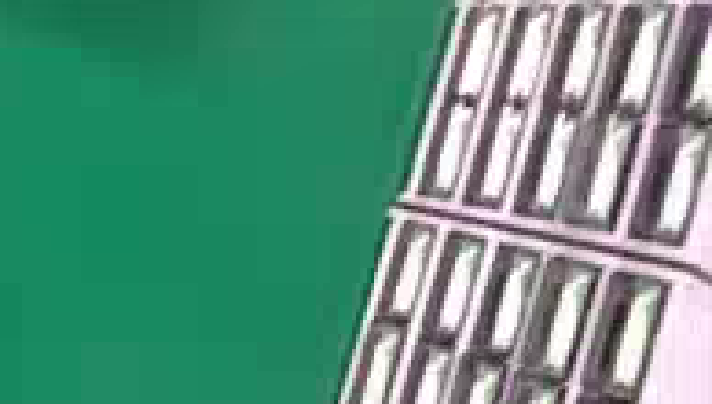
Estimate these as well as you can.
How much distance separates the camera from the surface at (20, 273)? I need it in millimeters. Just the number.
400
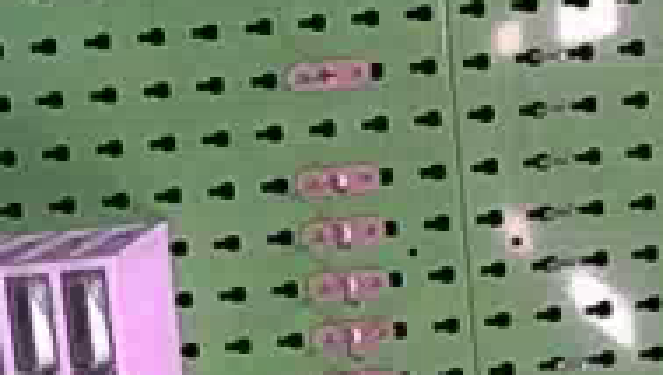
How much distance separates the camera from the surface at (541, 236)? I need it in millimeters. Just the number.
715
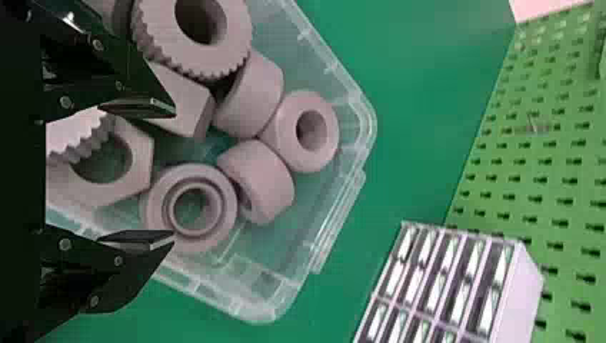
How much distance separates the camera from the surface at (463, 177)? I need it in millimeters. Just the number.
796
